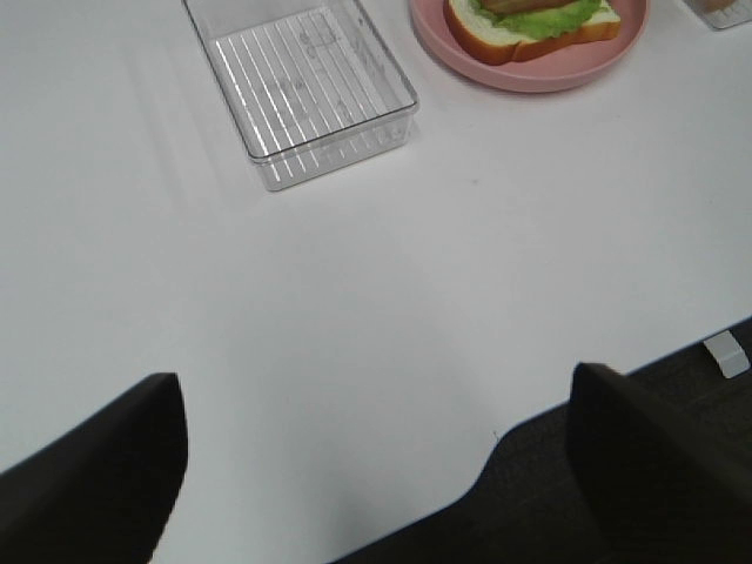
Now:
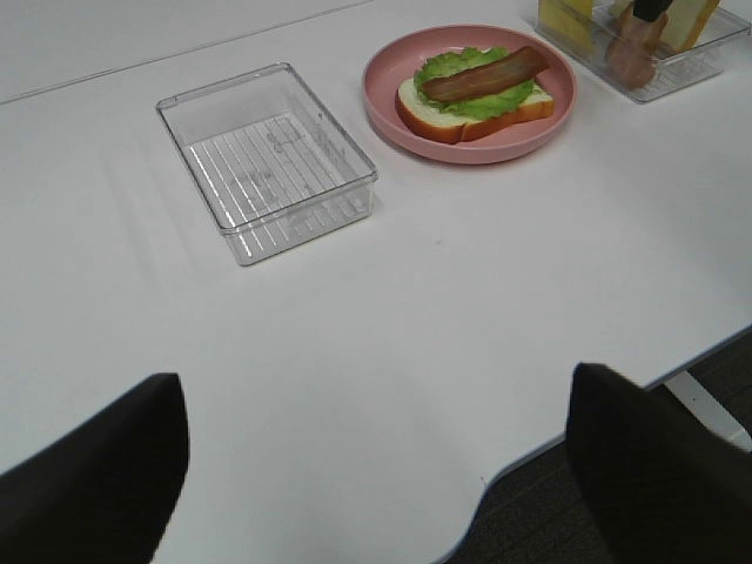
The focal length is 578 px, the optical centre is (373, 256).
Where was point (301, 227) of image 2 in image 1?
[334, 155]
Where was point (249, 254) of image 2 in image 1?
[278, 179]
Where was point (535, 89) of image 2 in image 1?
[602, 6]
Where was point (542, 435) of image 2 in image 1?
[558, 398]
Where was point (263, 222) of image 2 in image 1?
[297, 152]
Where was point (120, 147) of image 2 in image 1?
[140, 35]
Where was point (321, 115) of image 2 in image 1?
[361, 21]
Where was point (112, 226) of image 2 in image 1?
[134, 131]
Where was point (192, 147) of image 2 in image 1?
[217, 42]
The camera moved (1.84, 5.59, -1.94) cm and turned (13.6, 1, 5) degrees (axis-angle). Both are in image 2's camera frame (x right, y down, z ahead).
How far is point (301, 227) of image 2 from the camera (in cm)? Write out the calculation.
In image 1: (334, 155)
Lens distortion: small
Corrected for the turn = (334, 155) rotated by (-13.6, -1, -5) degrees = (322, 297)
Disparity in y = 297 − 227 = 70 px
Pixels from centre = 297 − 256 = 41 px
Depth = (focal length × move down − pixels from centre × move ahead) ÷ disparity = (578 × 5.59 − 41 × (-1.94)) ÷ 70 = (3231.02 − (-79.54)) ÷ 70 = 3310.56 ÷ 70 = 47.3 cm
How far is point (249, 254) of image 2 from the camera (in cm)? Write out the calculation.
In image 1: (278, 179)
Lens distortion: small
Corrected for the turn = (278, 179) rotated by (-13.6, -1, -5) degrees = (267, 326)
Disparity in y = 326 − 254 = 72 px
Pixels from centre = 326 − 256 = 70 px
Depth = (focal length × move down − pixels from centre × move ahead) ÷ disparity = (578 × 5.59 − 70 × (-1.94)) ÷ 72 = (3231.02 − (-135.8)) ÷ 72 = 3366.82 ÷ 72 = 46.8 cm
